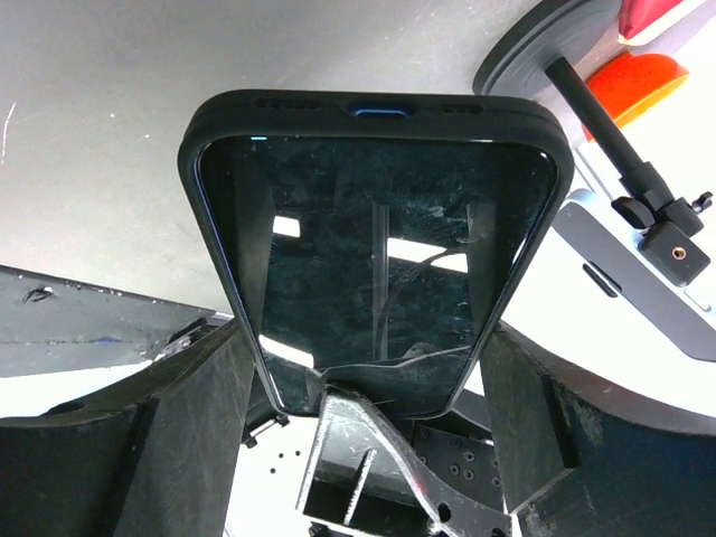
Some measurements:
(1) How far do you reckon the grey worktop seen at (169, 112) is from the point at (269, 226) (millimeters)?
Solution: Approx. 127mm.
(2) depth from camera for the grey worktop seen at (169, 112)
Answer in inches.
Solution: Approx. 7.3in.
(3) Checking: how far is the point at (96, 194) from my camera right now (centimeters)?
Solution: Approx. 20.9cm.
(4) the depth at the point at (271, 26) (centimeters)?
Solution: Approx. 17.4cm.
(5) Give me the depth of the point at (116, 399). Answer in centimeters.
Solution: Approx. 7.7cm.
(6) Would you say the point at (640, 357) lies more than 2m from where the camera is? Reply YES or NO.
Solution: NO.
